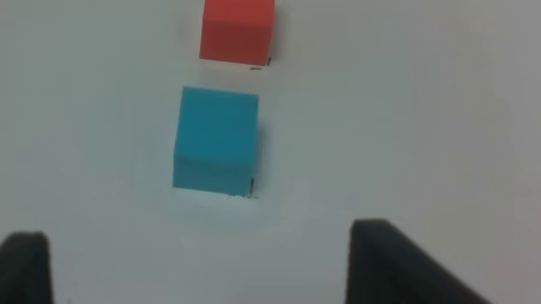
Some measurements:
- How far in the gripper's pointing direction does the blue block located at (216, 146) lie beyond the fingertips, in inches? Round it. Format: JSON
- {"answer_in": 9}
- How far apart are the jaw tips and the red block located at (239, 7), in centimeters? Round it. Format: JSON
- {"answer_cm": 30}
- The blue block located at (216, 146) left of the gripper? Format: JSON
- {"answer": false}
